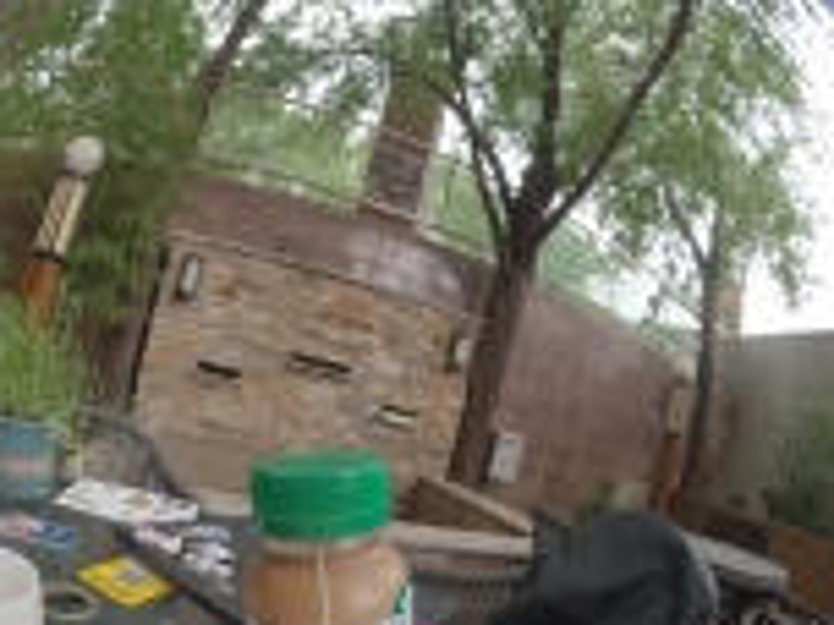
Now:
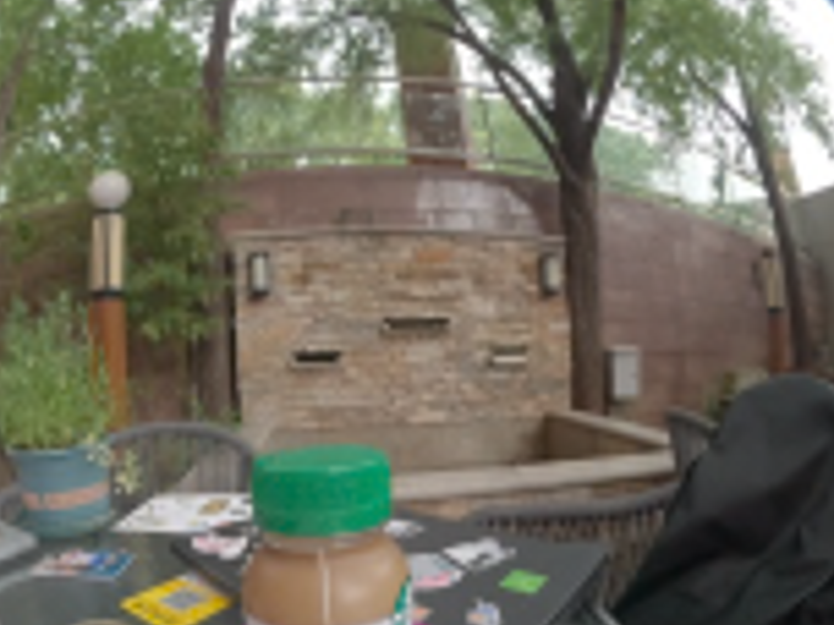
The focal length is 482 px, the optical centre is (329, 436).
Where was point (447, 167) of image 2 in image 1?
[393, 224]
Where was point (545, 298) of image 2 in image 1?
[449, 372]
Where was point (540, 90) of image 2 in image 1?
[509, 177]
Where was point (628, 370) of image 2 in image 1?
[509, 455]
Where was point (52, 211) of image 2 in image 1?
[20, 153]
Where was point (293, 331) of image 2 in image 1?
[204, 340]
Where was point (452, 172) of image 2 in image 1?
[397, 231]
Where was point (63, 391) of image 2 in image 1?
[38, 368]
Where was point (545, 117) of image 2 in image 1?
[504, 204]
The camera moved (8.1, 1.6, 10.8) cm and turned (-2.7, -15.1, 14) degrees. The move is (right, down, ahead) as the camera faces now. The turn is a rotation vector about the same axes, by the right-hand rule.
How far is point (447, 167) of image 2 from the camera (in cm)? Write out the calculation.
In image 1: (393, 224)
Lens distortion: too large to triangulate
Depth by eye ≈ 311.9 cm
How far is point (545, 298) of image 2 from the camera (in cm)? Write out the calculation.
In image 1: (449, 372)
Lens distortion: too large to triangulate
Depth by eye ≈ 322.7 cm
